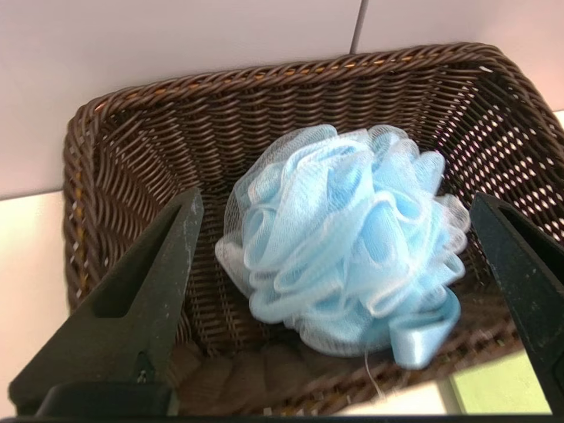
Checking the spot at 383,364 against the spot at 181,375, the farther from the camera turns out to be the spot at 181,375.
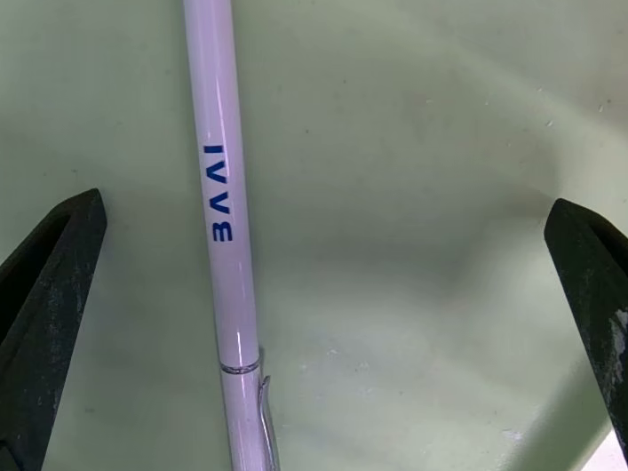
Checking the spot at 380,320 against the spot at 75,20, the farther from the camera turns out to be the spot at 380,320.
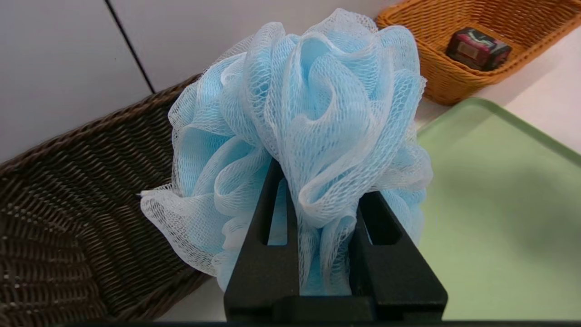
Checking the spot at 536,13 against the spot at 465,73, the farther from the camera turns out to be the spot at 536,13.
